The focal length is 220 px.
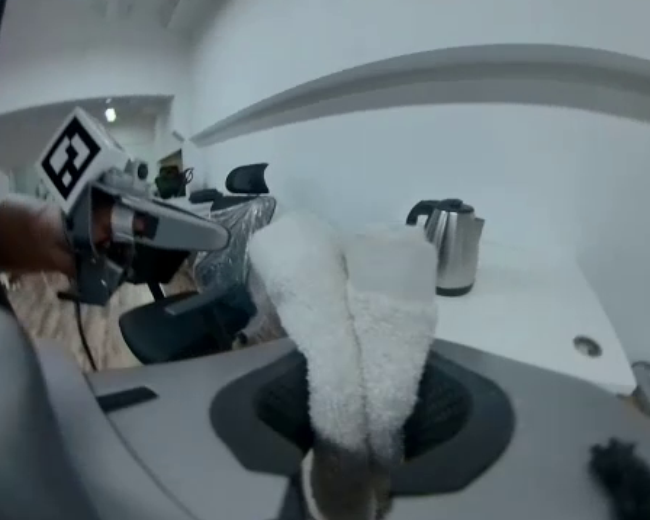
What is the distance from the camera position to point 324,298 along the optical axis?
82mm

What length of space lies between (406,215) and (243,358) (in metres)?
0.973

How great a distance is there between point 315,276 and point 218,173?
2.885m

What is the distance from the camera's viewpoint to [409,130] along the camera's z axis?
0.762 metres

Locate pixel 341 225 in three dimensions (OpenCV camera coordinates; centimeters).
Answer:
(9.5, -19.7, 126.3)

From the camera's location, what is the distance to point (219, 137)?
7.119 feet

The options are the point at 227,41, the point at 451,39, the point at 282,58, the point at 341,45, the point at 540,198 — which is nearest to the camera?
the point at 451,39

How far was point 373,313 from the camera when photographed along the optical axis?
0.072 m

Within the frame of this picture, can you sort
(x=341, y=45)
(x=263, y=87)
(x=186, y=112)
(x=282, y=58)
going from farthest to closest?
(x=186, y=112), (x=263, y=87), (x=282, y=58), (x=341, y=45)

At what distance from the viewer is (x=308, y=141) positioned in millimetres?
1218

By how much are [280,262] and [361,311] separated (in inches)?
1.52

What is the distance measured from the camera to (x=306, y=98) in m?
1.102

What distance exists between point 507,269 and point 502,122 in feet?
1.684

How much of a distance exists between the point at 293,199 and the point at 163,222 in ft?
4.603

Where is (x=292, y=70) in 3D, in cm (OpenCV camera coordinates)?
(-22.4, -101.3, 93.6)

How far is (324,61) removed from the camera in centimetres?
77.6

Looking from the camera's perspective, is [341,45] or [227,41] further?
[227,41]

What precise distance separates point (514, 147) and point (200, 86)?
3154mm

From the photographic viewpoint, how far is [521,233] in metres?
0.607

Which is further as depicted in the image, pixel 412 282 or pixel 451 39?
pixel 451 39

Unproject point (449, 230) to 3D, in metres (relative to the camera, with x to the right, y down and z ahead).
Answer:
(0.268, -0.059, 0.423)

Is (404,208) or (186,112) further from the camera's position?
(186,112)

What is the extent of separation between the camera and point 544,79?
12.99 inches
